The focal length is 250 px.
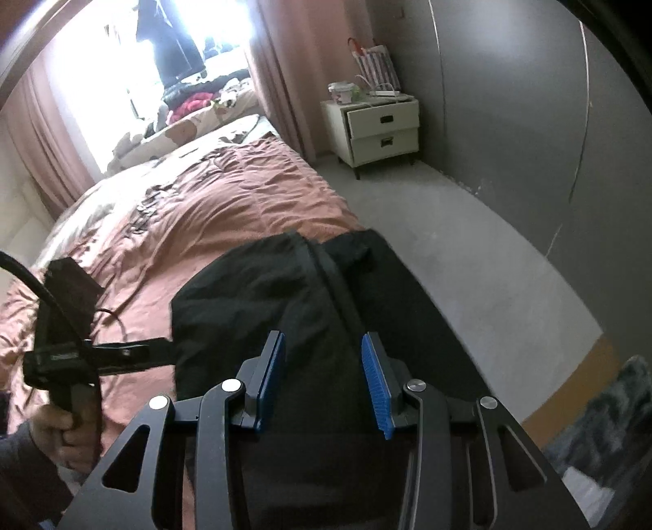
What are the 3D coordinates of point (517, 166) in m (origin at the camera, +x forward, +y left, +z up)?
(0.827, -0.905, 0.490)

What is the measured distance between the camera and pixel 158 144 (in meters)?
1.309

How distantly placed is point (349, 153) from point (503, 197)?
884mm

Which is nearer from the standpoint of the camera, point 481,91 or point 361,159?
point 481,91

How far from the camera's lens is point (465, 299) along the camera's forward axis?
77.5 cm

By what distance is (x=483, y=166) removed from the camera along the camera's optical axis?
1.042 meters

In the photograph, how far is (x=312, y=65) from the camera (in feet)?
3.866

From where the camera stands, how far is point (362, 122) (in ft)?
3.915

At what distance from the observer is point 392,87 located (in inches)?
47.92

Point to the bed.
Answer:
(227, 203)

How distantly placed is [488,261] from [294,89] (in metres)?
1.417

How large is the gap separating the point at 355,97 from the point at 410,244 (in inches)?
38.83

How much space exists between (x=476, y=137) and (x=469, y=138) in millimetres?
50

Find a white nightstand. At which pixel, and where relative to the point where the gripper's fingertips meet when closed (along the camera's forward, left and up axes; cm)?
(378, 127), offset (109.7, -31.9, 85.4)

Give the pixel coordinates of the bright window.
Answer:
[220, 26]

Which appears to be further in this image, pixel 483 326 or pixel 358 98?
pixel 358 98

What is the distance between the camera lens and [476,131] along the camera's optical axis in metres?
0.963

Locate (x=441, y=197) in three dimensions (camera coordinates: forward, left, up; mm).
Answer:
(1203, -641, 405)

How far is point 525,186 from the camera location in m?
0.829

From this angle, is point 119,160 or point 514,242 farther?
point 119,160
